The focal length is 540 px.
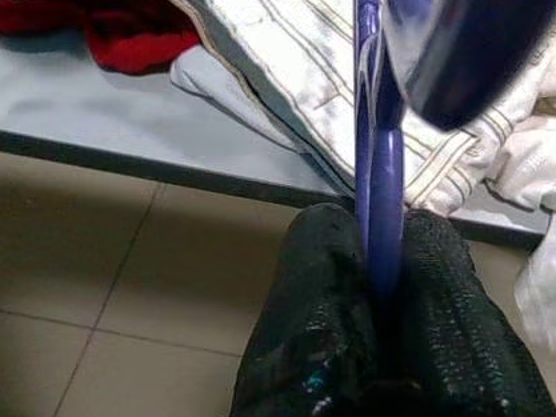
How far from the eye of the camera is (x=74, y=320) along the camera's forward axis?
37.11 inches

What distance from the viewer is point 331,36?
301 millimetres

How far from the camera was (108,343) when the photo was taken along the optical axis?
0.924m

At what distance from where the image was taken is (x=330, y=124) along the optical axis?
0.898ft

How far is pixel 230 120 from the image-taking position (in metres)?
0.307

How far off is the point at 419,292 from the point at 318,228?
1.8cm

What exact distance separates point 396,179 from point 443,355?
0.084ft

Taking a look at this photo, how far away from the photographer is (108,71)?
1.056 feet

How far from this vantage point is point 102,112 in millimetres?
299

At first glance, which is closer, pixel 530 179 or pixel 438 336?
pixel 438 336

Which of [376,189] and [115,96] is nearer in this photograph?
[376,189]

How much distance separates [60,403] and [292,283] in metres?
0.916

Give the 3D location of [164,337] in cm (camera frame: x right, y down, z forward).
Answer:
(-18.9, 21.6, 93.4)

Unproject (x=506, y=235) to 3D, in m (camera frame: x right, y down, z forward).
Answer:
(0.123, 0.015, 0.283)

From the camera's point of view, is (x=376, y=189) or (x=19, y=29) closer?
(x=376, y=189)

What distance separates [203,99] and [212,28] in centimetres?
4.0

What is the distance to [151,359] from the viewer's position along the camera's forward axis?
2.994 feet

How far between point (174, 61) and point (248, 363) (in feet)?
0.920

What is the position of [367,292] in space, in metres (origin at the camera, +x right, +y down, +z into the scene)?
(0.011, 0.011, 0.068)

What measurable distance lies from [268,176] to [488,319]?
0.744 ft

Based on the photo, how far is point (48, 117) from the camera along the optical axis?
0.292 meters
